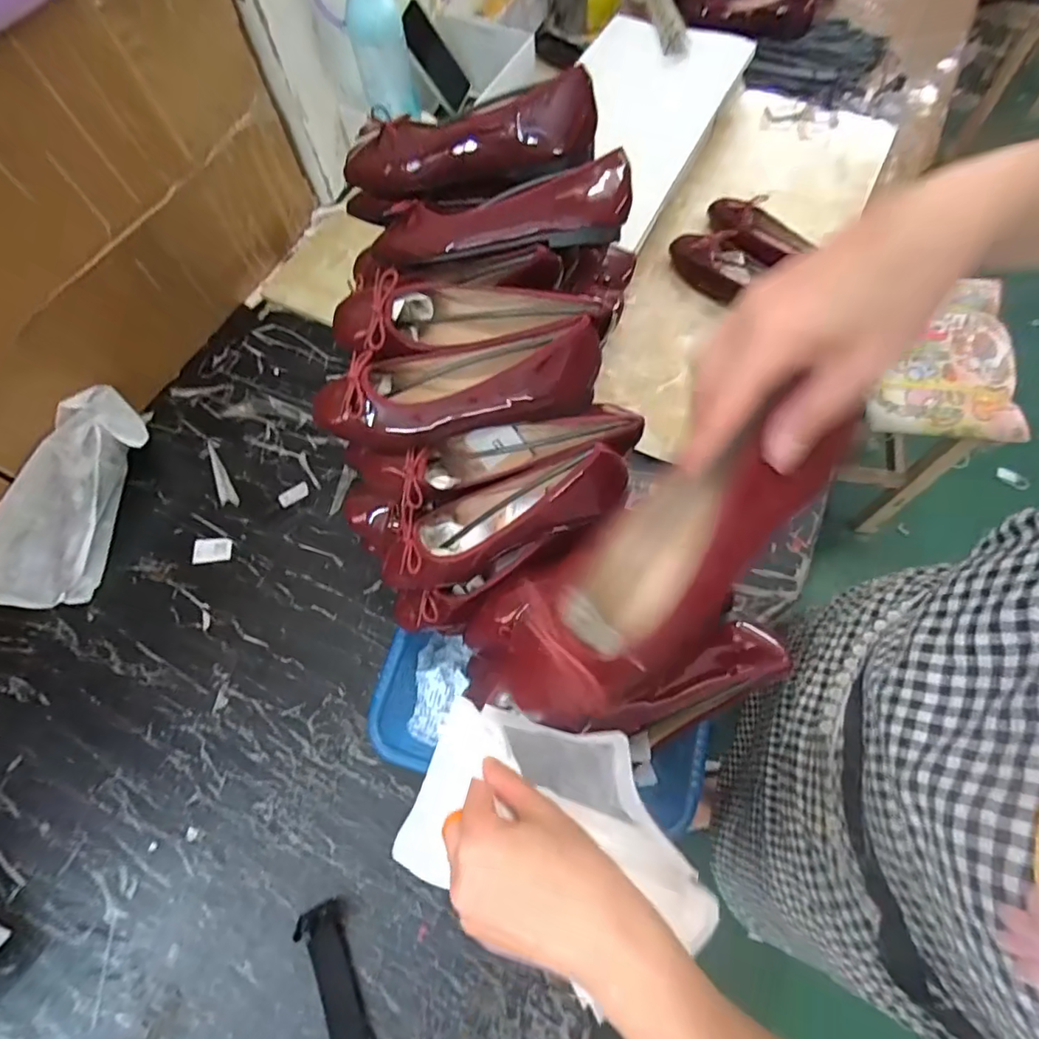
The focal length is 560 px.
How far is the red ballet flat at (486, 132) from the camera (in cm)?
52.5
